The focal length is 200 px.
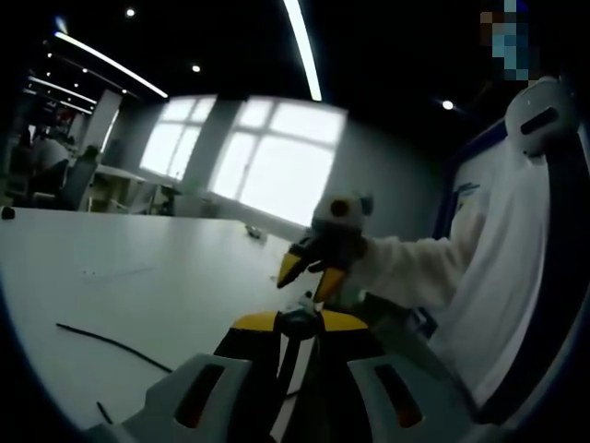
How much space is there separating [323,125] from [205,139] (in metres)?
1.91

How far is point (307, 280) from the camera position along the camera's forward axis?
105.2 cm

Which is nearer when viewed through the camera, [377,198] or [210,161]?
[377,198]

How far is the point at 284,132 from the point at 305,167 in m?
0.63

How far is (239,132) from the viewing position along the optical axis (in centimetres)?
270.6

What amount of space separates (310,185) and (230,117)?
1715 millimetres

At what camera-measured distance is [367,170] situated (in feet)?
7.66

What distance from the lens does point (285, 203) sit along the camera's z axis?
8.517 feet

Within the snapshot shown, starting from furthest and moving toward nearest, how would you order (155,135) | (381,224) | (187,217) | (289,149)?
1. (155,135)
2. (289,149)
3. (381,224)
4. (187,217)

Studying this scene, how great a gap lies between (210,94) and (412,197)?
3.73m

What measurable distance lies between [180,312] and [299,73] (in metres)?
2.93

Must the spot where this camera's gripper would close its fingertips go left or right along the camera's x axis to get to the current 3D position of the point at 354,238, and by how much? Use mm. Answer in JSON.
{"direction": "right", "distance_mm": 80}

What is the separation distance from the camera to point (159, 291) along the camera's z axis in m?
0.43

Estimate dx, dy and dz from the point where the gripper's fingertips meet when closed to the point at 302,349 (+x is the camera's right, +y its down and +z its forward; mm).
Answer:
(10, 276, 326)

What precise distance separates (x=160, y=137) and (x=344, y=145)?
3516 mm

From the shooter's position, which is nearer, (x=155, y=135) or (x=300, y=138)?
(x=300, y=138)

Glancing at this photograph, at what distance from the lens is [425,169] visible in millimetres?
2172

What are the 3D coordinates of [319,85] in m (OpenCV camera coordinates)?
(0.247, -1.573, 1.827)

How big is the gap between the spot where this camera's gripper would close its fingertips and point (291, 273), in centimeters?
10.5

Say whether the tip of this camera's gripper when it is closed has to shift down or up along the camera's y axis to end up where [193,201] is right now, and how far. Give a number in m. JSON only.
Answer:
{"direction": "up", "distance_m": 0.248}

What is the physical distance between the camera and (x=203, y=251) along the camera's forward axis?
891 mm

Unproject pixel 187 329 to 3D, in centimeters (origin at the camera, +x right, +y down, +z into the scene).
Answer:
(-25.7, 24.9, 35.3)

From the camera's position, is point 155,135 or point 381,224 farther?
point 155,135

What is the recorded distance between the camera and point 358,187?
2.36 metres

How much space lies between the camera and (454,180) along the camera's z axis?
1.85 meters

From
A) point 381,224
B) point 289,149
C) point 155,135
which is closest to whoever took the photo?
point 381,224

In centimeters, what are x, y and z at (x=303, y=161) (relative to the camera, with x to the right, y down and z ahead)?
(7.9, -83.1, 253.2)
